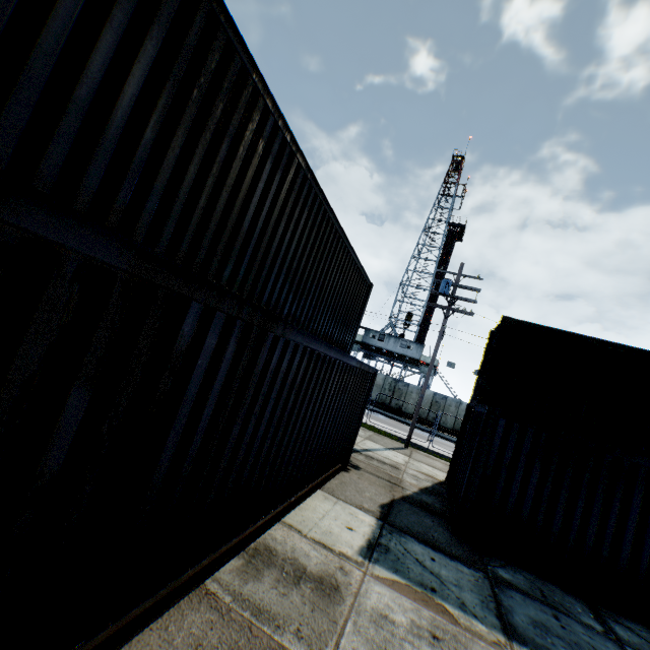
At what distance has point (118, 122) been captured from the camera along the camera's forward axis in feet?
9.61

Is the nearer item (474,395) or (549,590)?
(549,590)

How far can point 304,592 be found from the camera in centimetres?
395

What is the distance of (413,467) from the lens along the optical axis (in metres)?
12.5

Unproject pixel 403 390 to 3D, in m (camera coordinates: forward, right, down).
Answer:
(32.47, 7.86, 6.54)

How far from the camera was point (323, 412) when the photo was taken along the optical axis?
6125mm

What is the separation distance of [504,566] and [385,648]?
4.49 metres

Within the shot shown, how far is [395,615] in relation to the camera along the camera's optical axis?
409 cm

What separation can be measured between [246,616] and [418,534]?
4.53 m

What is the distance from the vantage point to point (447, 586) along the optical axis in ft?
16.9

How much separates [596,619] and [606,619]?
13.2 inches

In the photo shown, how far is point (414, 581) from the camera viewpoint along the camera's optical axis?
16.4ft

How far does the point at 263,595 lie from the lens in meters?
3.68

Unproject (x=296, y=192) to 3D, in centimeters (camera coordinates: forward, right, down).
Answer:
(586, -52, -239)

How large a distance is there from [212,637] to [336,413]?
14.3 ft

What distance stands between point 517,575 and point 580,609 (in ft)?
3.31

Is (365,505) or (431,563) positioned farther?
(365,505)

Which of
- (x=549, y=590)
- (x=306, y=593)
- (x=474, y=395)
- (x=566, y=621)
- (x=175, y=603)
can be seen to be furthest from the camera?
(x=474, y=395)

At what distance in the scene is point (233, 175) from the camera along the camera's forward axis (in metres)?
4.36

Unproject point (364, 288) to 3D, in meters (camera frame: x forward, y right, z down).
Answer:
(11.53, 1.39, -1.28)

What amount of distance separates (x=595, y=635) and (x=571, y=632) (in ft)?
1.85

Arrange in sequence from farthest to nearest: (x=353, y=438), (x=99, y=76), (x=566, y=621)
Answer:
(x=353, y=438) > (x=566, y=621) > (x=99, y=76)

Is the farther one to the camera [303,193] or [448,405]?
[448,405]
